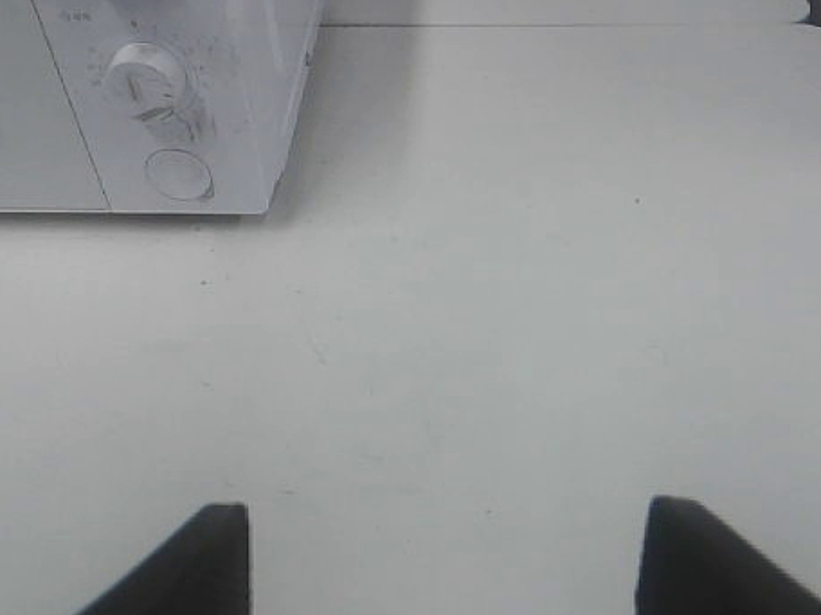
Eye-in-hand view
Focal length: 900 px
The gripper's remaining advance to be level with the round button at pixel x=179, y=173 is 0.408 m.
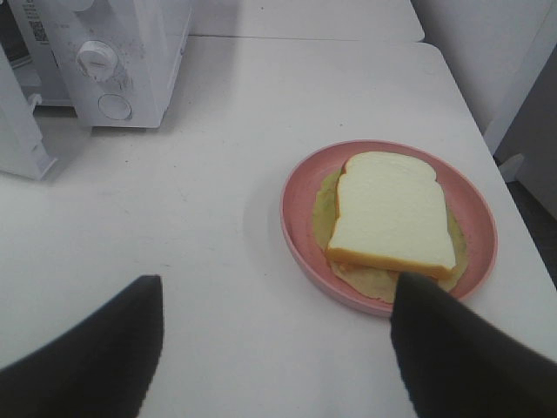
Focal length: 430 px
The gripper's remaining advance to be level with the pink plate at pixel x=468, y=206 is 0.303 m.
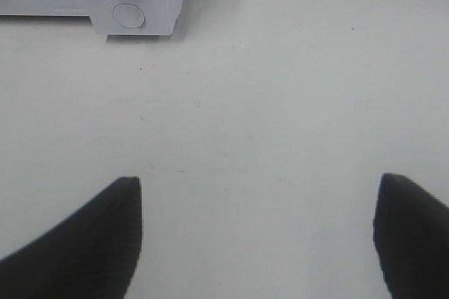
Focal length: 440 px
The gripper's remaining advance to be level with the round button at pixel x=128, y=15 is 0.408 m.
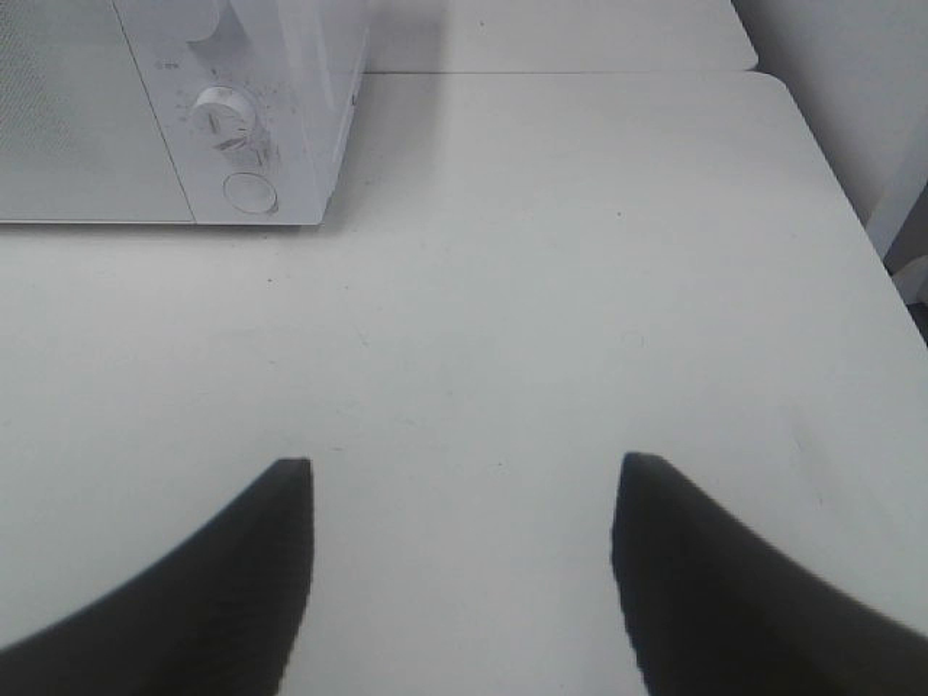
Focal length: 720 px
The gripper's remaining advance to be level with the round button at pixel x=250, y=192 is 0.408 m.
